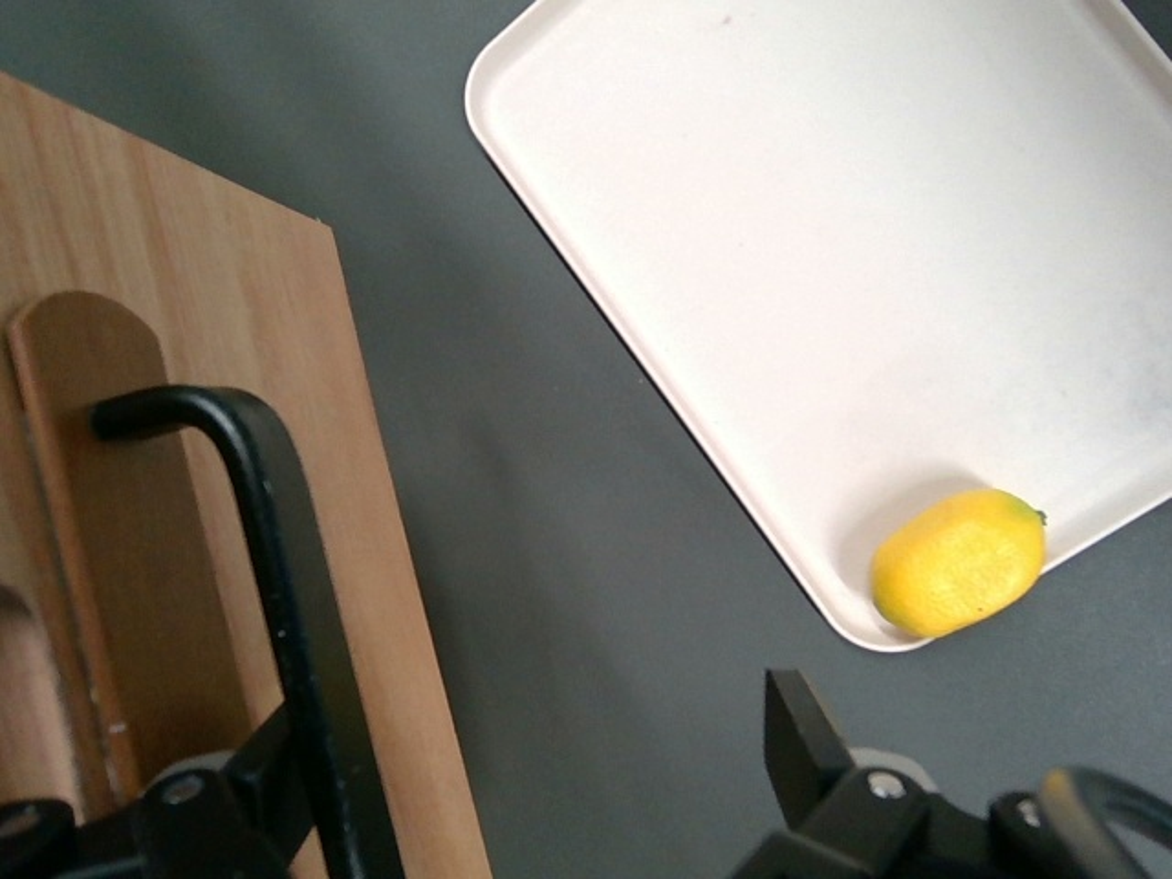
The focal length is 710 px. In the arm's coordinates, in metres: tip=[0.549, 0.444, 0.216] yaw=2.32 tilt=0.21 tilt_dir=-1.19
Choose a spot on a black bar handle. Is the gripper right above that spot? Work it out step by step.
Black bar handle: at (293, 605)
Going straight down, the gripper lands at: (665, 515)
Offset right in the picture ≈ -0.029 m
Offset up in the picture ≈ 0.030 m, after correcting for the viewing angle (in raw pixels, the point is below the landing spot)
Picture right, in the arm's axes = (cos(yaw), sin(yaw)) = (cos(2.32), sin(2.32)) = (-0.681, 0.732)
Picture up, in the arm's axes = (-sin(yaw), cos(yaw)) = (-0.732, -0.681)
Move = offset right × picture right + offset up × picture up = -0.029 × (-0.681, 0.732) + 0.030 × (-0.732, -0.681) = (-0.002, -0.042) m
Target = tip + move = (0.549, 0.444) + (-0.002, -0.042) = (0.547, 0.402) m
Length of the move = √((-0.002)² + (-0.042)²) = 0.042 m
Lined up (within 0.02 m)? 0.042 ≥ 0.02, so no
